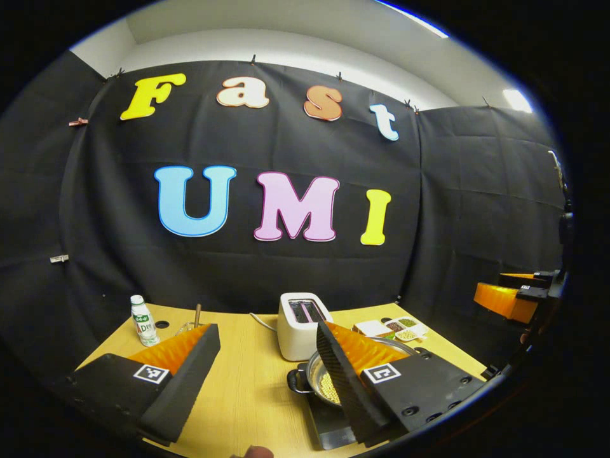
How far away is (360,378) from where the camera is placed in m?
0.066

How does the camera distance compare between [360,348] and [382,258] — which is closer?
[360,348]

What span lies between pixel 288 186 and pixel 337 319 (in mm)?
645

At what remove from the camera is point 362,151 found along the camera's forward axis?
91.2 cm

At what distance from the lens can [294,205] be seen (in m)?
0.852

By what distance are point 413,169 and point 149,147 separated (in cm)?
133.8

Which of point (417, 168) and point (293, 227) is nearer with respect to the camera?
point (293, 227)

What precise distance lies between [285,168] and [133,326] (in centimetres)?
91.8

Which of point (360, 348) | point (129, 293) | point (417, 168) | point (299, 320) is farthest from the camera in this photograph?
point (417, 168)

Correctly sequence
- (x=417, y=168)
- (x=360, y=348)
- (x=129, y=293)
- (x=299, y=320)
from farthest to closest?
(x=417, y=168) > (x=129, y=293) > (x=299, y=320) > (x=360, y=348)

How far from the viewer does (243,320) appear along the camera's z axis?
69.6cm

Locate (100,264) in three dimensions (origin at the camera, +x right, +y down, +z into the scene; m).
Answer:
(-0.888, 0.180, 0.551)

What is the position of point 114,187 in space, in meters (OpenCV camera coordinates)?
(-0.789, -0.213, 0.571)

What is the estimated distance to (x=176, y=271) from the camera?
0.722 metres

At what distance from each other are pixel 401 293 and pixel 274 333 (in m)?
0.851

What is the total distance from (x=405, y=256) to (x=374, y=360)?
1.133 meters

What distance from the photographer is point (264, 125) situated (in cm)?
76.2

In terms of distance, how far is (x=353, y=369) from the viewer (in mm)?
75

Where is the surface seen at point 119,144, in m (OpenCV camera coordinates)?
(-0.795, -0.449, 0.546)

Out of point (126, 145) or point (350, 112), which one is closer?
point (126, 145)

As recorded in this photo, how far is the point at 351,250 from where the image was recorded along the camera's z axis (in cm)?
95.8

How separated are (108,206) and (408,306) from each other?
5.476 ft

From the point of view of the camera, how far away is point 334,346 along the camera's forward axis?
103 millimetres
